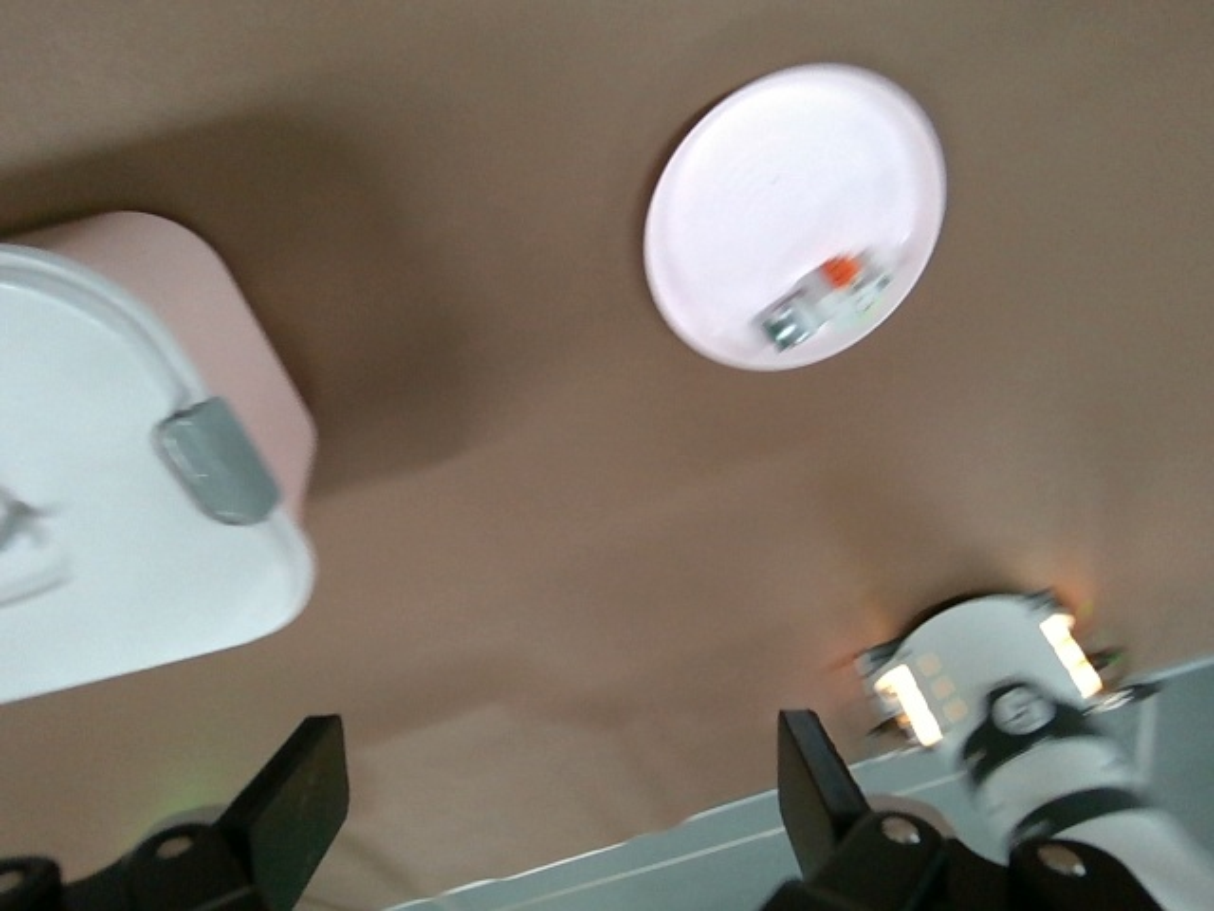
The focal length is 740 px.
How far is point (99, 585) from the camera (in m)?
0.38
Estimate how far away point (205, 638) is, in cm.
40.8
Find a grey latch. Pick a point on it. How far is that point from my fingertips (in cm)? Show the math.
Where the fingertips would meet: pixel (562, 725), depth ≈ 16.4 cm
Grey latch: pixel (203, 441), depth ≈ 33.6 cm
Ahead = object depth - fingertip depth = 33.6 - 16.4 = 17.2 cm
Right of the fingertips ≈ -17.7 cm
Down from the fingertips ≈ -6.8 cm
Distance = √(ahead² + right² + down²) = √(17.2² + (-17.7)² + (-6.8)²) = 25.6 cm
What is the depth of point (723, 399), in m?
0.54
